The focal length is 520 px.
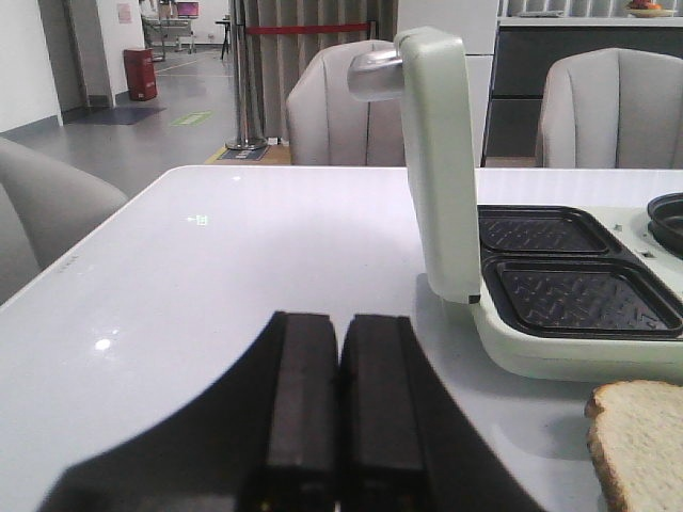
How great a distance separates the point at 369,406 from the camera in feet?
0.272

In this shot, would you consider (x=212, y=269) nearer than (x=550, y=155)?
Yes

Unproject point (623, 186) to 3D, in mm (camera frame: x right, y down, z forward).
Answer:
(438, -72, 821)

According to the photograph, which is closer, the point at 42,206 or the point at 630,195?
the point at 42,206

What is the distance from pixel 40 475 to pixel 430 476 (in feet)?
1.085

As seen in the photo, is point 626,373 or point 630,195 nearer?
point 626,373

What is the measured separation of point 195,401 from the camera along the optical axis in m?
0.081

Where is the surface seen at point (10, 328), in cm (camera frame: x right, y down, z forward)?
(-28.8, 8.3, 45.7)

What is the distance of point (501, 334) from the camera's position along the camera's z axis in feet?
1.150

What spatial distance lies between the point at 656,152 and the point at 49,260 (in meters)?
1.309

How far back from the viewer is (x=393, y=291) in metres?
0.517

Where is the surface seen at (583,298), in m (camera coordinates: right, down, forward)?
(0.182, 0.050, 0.399)

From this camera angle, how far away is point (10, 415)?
36.0 cm

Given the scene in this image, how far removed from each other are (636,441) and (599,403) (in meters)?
0.029

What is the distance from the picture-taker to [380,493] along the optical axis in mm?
71

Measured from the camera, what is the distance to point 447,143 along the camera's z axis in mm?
292

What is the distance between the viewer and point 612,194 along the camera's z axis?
0.784 metres

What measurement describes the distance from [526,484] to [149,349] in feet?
0.970

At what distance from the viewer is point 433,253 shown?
324 millimetres

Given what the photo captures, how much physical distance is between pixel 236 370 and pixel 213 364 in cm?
34.1

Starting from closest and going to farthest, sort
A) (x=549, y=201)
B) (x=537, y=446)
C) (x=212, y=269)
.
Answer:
(x=537, y=446) < (x=212, y=269) < (x=549, y=201)

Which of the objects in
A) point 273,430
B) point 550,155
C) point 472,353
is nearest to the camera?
point 273,430
